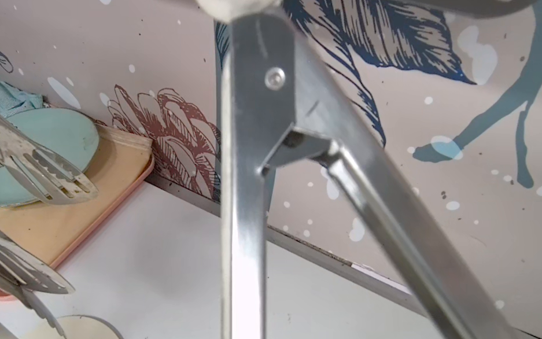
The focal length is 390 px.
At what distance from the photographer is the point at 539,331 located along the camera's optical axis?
42.2 cm

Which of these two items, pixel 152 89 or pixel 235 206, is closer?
pixel 235 206

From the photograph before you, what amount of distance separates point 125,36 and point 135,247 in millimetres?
241

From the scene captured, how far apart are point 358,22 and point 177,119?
25.9 centimetres

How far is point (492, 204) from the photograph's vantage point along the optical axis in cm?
38.8

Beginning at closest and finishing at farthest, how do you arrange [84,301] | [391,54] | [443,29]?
[443,29]
[391,54]
[84,301]

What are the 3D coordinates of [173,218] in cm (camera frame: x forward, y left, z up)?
(49.1, 12.7, -6.0)

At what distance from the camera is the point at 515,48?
1.046ft

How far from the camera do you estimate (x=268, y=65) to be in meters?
0.087

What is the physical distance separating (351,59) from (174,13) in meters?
0.199

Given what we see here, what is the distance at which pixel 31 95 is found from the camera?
631 mm

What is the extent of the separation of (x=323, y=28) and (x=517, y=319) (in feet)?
1.155

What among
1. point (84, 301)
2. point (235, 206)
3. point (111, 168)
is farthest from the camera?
point (111, 168)

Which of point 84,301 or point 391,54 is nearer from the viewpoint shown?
point 391,54

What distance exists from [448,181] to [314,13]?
7.69 inches

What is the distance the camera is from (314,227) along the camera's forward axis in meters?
0.488

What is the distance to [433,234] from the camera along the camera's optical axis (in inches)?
3.43

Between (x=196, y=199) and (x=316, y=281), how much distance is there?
204 mm

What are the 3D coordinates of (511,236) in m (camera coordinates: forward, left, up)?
(0.394, -0.231, -0.063)

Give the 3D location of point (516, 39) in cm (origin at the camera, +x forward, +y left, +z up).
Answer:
(31.6, -17.6, 8.5)

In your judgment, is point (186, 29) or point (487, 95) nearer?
point (487, 95)

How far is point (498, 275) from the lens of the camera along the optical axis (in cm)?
41.7

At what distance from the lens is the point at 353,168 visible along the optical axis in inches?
3.46
